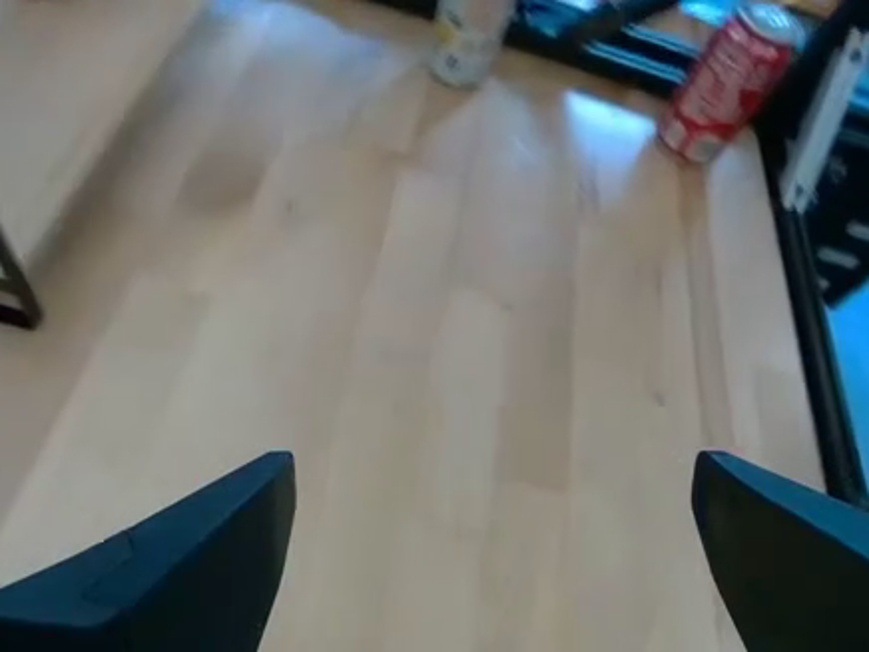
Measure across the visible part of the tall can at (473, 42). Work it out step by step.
Actual span ≈ 5.2 cm
Edges: (437, 39), (500, 45)
Apparent span = √((500 - 437)² + (45 - 39)²) = 63 px
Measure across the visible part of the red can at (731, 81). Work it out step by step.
Actual span ≈ 5.7 cm
Edges: (700, 61), (760, 101)
Apparent span = √((760 - 700)² + (101 - 61)²) = 72 px
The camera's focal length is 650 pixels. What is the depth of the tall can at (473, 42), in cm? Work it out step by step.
Distance from the camera = focal length · actual span / apparent span = 650 · 5.2 / 63 = 53.7 cm
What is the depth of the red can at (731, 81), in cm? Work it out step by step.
Distance from the camera = focal length · actual span / apparent span = 650 · 5.7 / 72 = 51.5 cm
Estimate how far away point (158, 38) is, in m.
0.433
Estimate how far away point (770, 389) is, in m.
0.462
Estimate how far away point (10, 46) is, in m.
0.397
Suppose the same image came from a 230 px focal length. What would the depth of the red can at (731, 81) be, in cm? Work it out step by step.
Distance from the camera = focal length · actual span / apparent span = 230 · 5.7 / 72 = 18.2 cm
